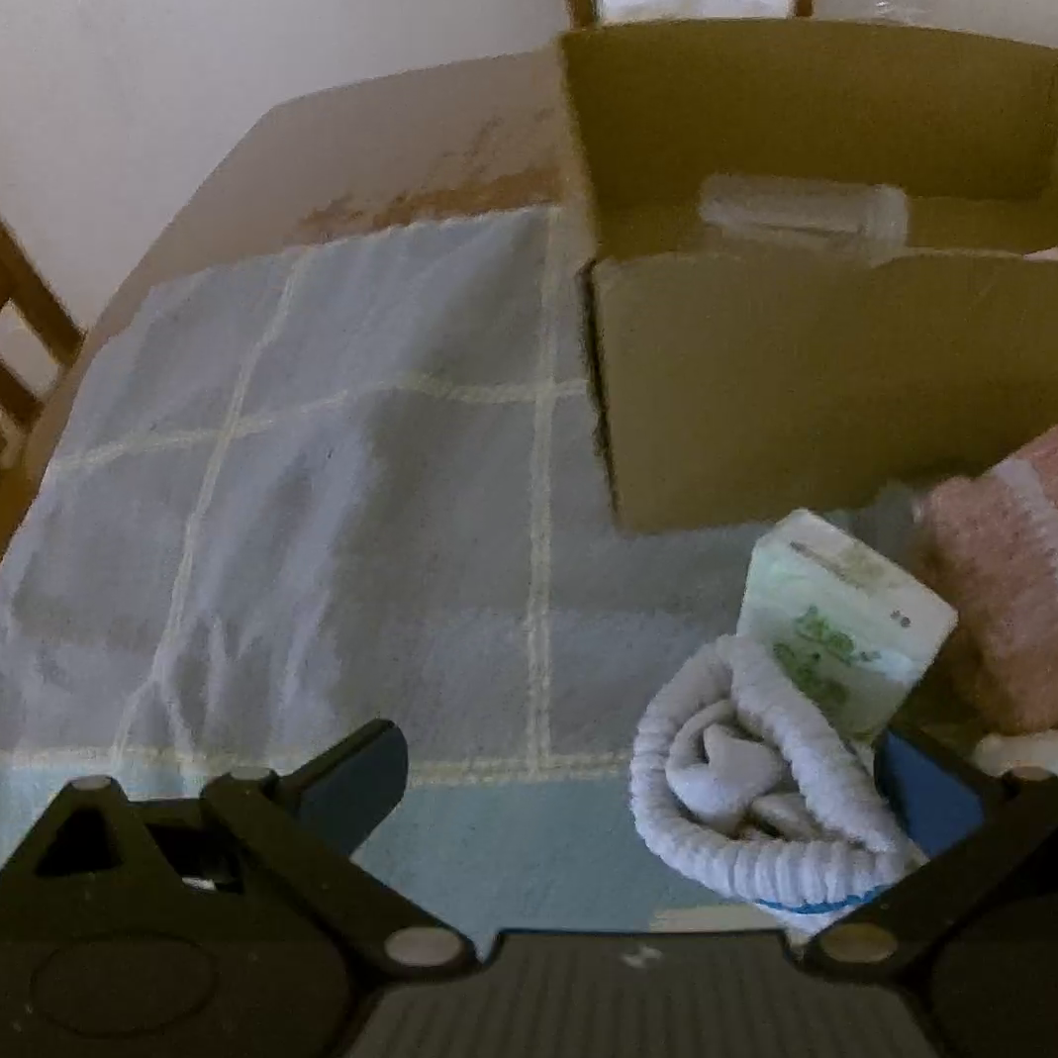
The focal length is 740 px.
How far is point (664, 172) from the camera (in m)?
0.339
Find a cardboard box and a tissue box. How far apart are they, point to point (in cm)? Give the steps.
Cardboard box: pixel (761, 382), depth ≈ 18.5 cm
Tissue box: pixel (855, 632), depth ≈ 15.9 cm
Difference across the image ≈ 6.4 cm
Depth difference = 18.5 − 15.9 = 2.6 cm
Straight-line distance = √(difference across the image² + depth difference²) = √(6.4² + 2.6²) = 6.9 cm
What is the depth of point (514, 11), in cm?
89.8
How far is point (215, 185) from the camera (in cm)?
45.8
